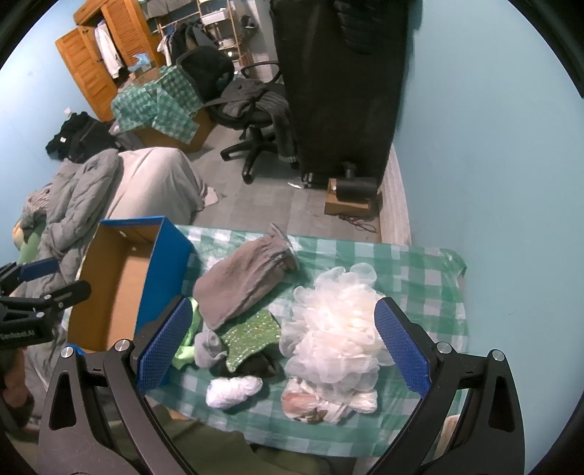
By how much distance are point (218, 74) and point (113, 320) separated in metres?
1.390

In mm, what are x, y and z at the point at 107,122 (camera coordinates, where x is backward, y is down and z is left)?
(-1514, -1120, 1735)

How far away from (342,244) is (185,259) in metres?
0.306

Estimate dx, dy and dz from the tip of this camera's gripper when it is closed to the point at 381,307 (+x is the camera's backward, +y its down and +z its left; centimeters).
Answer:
(2.5, 0.0, -5.0)

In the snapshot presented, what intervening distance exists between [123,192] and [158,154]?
0.295m

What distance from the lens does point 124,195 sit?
0.972 metres

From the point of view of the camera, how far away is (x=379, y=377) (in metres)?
0.286

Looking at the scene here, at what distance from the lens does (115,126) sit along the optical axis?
4.839ft

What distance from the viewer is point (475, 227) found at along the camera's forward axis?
32.3 cm

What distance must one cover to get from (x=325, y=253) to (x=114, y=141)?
2201 millimetres

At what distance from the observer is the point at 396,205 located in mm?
894

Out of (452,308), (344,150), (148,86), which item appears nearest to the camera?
(452,308)

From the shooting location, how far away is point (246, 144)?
4.881ft

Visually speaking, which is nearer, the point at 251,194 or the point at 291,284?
the point at 291,284

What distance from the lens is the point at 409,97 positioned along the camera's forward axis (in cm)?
59.4

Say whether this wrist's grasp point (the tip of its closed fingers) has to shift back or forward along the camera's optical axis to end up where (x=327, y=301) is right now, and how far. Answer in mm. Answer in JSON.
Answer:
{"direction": "forward", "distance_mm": 134}

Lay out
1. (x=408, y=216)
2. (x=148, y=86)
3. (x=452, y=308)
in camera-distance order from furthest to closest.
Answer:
1. (x=148, y=86)
2. (x=408, y=216)
3. (x=452, y=308)

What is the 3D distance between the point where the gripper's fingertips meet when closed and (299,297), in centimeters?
16.6

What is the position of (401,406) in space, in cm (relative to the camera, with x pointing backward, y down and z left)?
(-25.3, 28.2, -19.8)

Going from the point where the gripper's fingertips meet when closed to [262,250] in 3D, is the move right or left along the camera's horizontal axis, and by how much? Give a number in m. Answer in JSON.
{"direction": "left", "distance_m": 0.031}

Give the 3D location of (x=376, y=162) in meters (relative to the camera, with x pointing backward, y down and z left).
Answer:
(-1.050, -0.377, -0.488)

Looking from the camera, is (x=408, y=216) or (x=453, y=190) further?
(x=408, y=216)

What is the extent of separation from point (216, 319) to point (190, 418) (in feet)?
0.686

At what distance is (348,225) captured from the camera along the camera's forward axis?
1.226 meters

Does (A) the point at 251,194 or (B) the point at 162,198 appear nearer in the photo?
(B) the point at 162,198

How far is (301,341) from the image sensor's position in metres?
0.255

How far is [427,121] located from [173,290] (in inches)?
30.43
